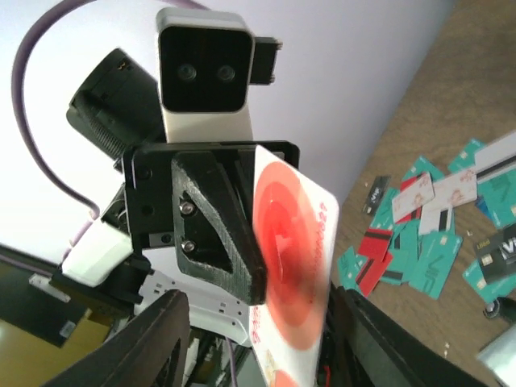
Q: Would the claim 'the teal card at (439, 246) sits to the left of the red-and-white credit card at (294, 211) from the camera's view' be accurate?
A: no
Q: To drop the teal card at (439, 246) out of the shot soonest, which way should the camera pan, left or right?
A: left
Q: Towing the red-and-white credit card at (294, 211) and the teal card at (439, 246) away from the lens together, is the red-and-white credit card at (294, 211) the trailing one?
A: yes
